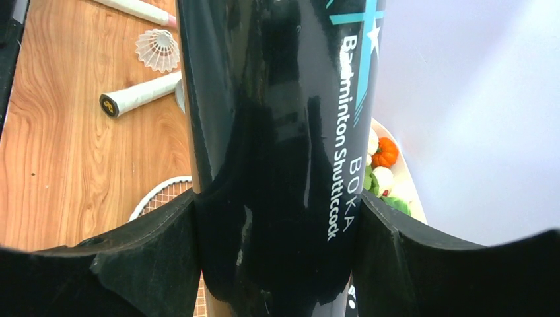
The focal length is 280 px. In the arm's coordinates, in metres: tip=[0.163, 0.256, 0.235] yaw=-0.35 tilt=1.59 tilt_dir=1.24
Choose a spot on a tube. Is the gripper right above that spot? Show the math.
Tube: pixel (279, 55)
Going straight down, the gripper lands at: (129, 288)
Offset right in the image ≈ -0.052 m (measured parallel to the ground, though from here the point appears right of the landing spot)
Offset up in the image ≈ -0.021 m (measured parallel to the ground, though from here the point appears above the landing spot)
Image right, in the arm's axes = (cos(yaw), sin(yaw)) = (cos(-0.35), sin(-0.35)) = (0.939, -0.343)
Image up, in the arm's axes = (-sin(yaw), cos(yaw)) = (0.343, 0.939)
Move = offset right × image right + offset up × image up = -0.052 × (0.939, -0.343) + (-0.021) × (0.343, 0.939) = (-0.056, -0.002) m
New position = tip + move = (0.163, 0.256) + (-0.056, -0.002) = (0.107, 0.254) m
Distance to move = √((-0.056)² + (-0.002)²) = 0.056 m
Lined up (within 0.02 m)? 0.056 ≥ 0.02, so no
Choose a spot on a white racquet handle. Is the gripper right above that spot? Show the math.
White racquet handle: pixel (119, 102)
Going straight down, the gripper lands at: (129, 288)
Offset right in the image ≈ -0.087 m
Offset up in the image ≈ 0.190 m
Image right, in the arm's axes = (cos(yaw), sin(yaw)) = (cos(-0.35), sin(-0.35)) = (0.939, -0.343)
Image up, in the arm's axes = (-sin(yaw), cos(yaw)) = (0.343, 0.939)
Move = offset right × image right + offset up × image up = -0.087 × (0.939, -0.343) + 0.190 × (0.343, 0.939) = (-0.017, 0.208) m
New position = tip + move = (0.163, 0.256) + (-0.017, 0.208) = (0.146, 0.464) m
Distance to move = √((-0.017)² + 0.208²) = 0.209 m
Lined up (within 0.02 m)? 0.209 ≥ 0.02, so no
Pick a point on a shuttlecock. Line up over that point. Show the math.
Shuttlecock: pixel (156, 44)
Going straight down, the gripper lands at: (129, 288)
Offset right in the image ≈ -0.085 m (measured parallel to the ground, though from here the point appears right of the landing spot)
Offset up in the image ≈ 0.330 m
Image right, in the arm's axes = (cos(yaw), sin(yaw)) = (cos(-0.35), sin(-0.35)) = (0.939, -0.343)
Image up, in the arm's axes = (-sin(yaw), cos(yaw)) = (0.343, 0.939)
Move = offset right × image right + offset up × image up = -0.085 × (0.939, -0.343) + 0.330 × (0.343, 0.939) = (0.033, 0.339) m
New position = tip + move = (0.163, 0.256) + (0.033, 0.339) = (0.196, 0.595) m
Distance to move = √(0.033² + 0.339²) = 0.341 m
Lined up before moving (within 0.02 m)? 0.341 ≥ 0.02, so no
